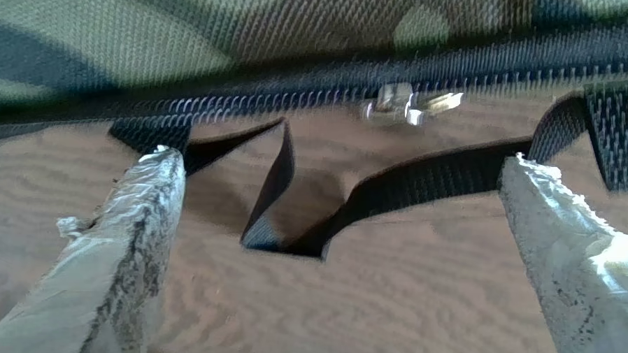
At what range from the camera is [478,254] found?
27.6 centimetres

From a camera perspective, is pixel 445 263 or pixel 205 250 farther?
pixel 205 250

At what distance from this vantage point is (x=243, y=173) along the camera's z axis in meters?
0.308

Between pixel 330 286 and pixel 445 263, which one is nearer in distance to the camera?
pixel 445 263

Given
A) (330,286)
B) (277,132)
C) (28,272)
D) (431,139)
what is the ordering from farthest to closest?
(28,272), (330,286), (277,132), (431,139)

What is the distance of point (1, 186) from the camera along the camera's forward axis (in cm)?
41.1

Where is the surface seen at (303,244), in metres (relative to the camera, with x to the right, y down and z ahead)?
(-0.008, 0.048, 0.313)

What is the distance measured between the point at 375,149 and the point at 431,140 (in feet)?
0.108

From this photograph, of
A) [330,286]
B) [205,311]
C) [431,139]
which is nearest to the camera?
[431,139]

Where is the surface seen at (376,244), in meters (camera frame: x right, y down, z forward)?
(0.041, 0.045, 0.297)

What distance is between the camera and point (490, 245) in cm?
27.0

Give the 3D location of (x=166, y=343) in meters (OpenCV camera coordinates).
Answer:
(-0.147, 0.167, 0.439)

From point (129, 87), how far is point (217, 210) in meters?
0.243

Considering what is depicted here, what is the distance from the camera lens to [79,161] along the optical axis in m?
0.359

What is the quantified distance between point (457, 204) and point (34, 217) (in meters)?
0.379

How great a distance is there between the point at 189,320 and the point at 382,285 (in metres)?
0.198

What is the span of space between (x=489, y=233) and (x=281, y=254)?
14.5 centimetres

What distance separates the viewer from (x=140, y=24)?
0.282ft

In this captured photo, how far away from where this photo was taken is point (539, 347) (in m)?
0.293

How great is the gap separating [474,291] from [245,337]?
0.205 meters

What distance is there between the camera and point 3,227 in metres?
0.441

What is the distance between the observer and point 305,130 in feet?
0.908
